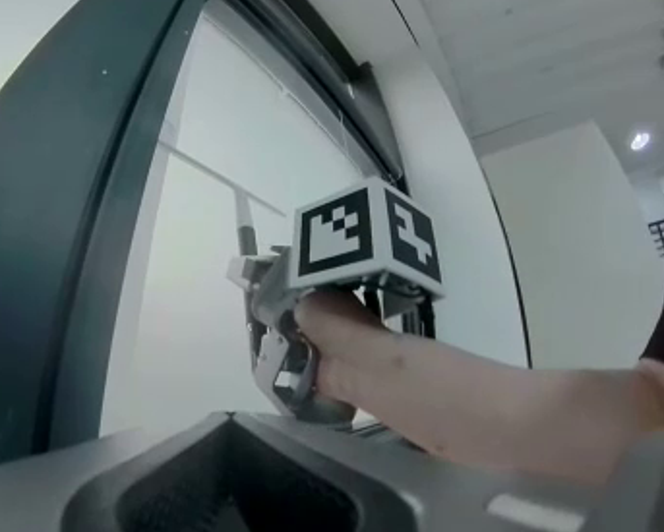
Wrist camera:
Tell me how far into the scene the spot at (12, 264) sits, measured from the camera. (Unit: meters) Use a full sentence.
In this image, the depth of the spot at (12, 264) is roughly 0.078 meters.
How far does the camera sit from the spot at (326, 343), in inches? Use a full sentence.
The spot at (326, 343) is at a depth of 7.9 inches.
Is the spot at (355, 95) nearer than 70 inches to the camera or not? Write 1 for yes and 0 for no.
1
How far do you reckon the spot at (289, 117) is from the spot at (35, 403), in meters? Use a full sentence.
The distance of the spot at (289, 117) from the spot at (35, 403) is about 0.703 meters.
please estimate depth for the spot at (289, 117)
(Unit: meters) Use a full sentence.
From where the picture was taken, the spot at (289, 117) is about 0.645 meters away.
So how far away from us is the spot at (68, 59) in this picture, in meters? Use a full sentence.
The spot at (68, 59) has a depth from the camera of 0.114 meters.
